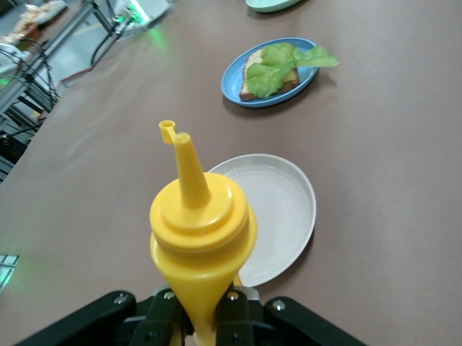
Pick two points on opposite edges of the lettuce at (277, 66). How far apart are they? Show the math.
True size ≈ 14.9 cm
Edges: (245, 81), (321, 46)
Size in the image = √((321 - 245)² + (81 - 46)²) = 84 px
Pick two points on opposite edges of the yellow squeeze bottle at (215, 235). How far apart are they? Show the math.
True size ≈ 4.1 cm
Edges: (152, 229), (255, 240)
Size in the image = √((255 - 152)² + (240 - 229)²) = 104 px
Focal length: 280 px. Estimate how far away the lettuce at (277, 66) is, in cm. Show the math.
Distance = focal length · true size / size in the image = 280 · 14.9 / 84 = 49.7 cm
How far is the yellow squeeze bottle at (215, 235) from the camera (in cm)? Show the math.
Distance = focal length · true size / size in the image = 280 · 4.1 / 104 = 11.0 cm
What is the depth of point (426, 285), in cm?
27.6
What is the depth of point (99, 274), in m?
0.441
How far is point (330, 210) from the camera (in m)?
0.360
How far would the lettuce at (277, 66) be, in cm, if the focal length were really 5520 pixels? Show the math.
Distance = focal length · true size / size in the image = 5520 · 14.9 / 84 = 979.1 cm
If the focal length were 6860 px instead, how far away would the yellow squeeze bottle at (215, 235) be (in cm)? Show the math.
Distance = focal length · true size / size in the image = 6860 · 4.1 / 104 = 270.4 cm
